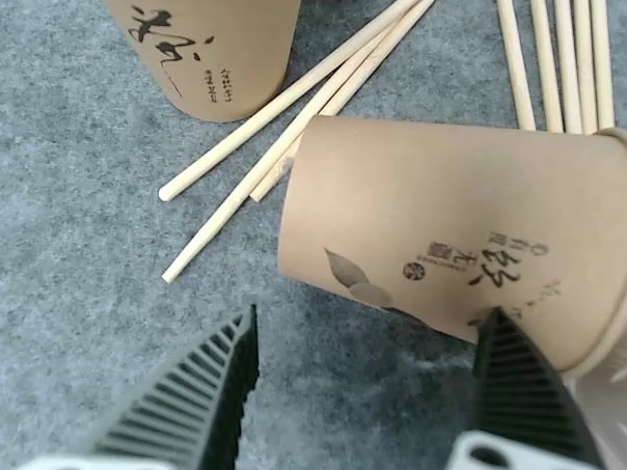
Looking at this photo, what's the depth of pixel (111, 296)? 15.8 cm
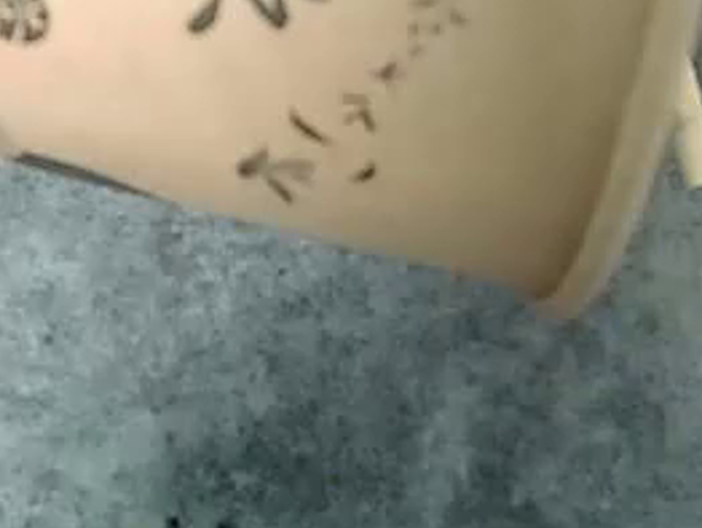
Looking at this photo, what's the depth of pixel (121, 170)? 11.5 cm
